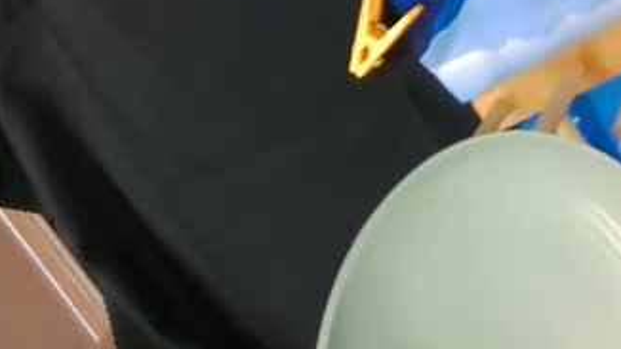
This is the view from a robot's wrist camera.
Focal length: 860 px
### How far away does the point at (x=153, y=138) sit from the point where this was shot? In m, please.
Looks like 0.604 meters.

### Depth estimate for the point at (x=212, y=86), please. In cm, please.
Close to 55.1 centimeters.

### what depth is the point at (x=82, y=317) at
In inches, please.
It's roughly 88.7 inches from the lens.

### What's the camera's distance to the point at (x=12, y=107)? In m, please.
0.633 meters or so.

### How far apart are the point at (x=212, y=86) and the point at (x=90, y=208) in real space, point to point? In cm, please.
Straight line: 17.0 centimeters.

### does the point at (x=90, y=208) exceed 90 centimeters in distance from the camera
No

